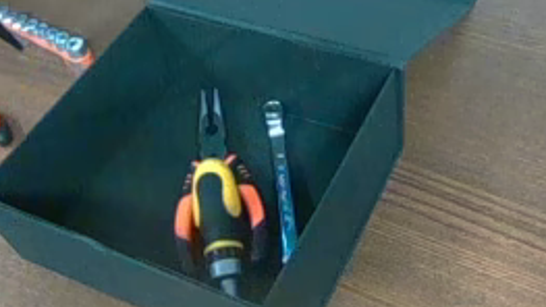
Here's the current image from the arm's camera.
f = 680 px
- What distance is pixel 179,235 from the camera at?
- 447 millimetres
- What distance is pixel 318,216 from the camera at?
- 365 millimetres
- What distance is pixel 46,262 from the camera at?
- 455 millimetres
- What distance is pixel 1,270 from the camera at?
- 474 millimetres
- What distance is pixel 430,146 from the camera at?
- 480 millimetres
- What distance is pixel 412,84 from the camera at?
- 520 millimetres
